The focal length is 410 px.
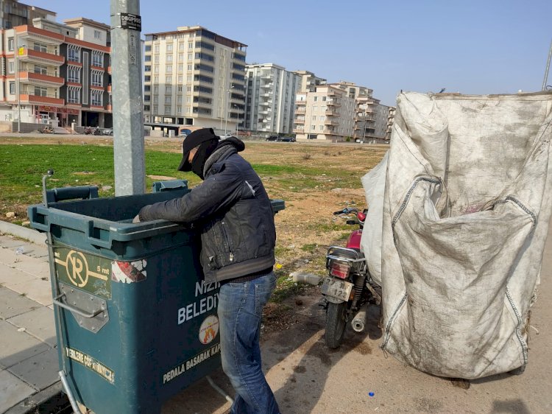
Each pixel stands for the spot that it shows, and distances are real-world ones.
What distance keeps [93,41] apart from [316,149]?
4442 cm

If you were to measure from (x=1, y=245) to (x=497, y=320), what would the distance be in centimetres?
669

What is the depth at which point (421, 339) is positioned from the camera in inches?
123

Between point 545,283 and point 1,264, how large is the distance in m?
7.59

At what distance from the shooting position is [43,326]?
12.7 feet

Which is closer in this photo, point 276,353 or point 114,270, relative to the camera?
point 114,270

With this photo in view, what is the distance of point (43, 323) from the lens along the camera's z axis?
3.93 metres

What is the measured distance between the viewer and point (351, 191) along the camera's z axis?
14.5m

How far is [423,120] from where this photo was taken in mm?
3145

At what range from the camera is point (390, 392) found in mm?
3303

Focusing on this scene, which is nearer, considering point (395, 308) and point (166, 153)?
point (395, 308)

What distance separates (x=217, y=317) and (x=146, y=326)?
0.71 m

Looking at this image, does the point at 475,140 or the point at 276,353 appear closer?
the point at 475,140

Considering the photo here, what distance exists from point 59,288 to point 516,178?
3.23 meters

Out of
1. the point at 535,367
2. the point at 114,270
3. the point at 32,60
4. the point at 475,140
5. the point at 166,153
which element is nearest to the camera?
the point at 114,270

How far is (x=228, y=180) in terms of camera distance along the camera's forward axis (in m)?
2.28

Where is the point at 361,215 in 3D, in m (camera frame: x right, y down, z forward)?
(0.90, 0.09, 4.34)

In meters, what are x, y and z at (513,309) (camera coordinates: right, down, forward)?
(1.78, 0.76, 3.06)

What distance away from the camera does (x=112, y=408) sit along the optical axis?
96.1 inches

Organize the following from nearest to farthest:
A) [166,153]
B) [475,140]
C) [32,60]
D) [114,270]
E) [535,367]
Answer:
[114,270] < [475,140] < [535,367] < [166,153] < [32,60]

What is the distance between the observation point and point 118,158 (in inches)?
134

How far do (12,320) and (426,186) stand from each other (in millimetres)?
3992

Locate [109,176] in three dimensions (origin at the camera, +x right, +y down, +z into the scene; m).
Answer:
(-5.52, -1.01, 13.56)
